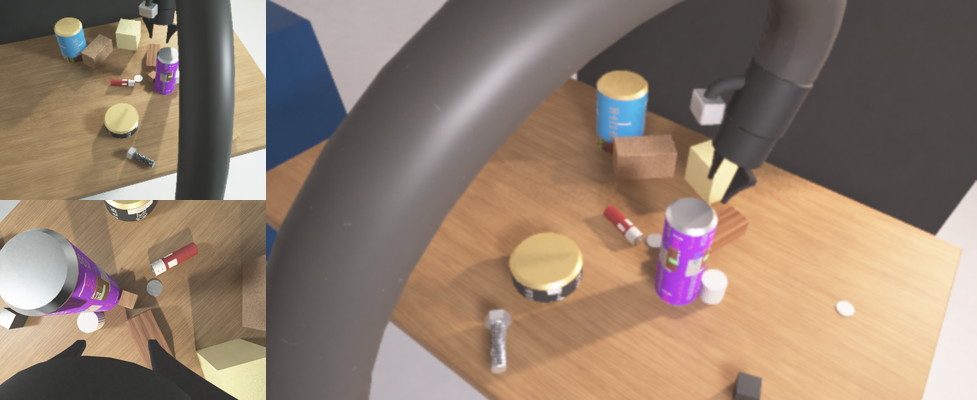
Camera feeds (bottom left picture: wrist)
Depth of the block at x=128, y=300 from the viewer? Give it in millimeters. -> Close to 184 millimeters.
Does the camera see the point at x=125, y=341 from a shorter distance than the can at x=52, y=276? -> no
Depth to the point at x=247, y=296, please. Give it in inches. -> Approximately 7.0 inches.
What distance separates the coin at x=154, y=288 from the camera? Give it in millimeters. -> That's 200 millimeters.
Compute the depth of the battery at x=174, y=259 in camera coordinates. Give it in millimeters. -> Its depth is about 184 millimeters.
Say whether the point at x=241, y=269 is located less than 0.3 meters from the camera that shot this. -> yes
